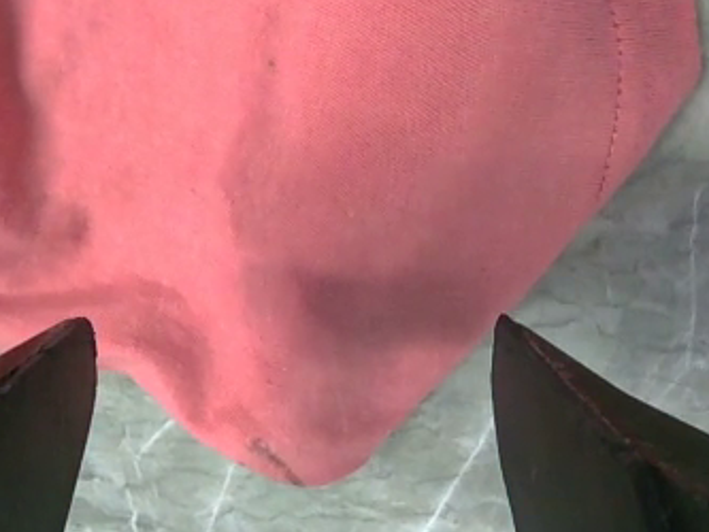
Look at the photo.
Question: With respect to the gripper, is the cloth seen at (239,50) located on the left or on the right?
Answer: left

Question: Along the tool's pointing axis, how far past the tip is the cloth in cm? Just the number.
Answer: 5.7

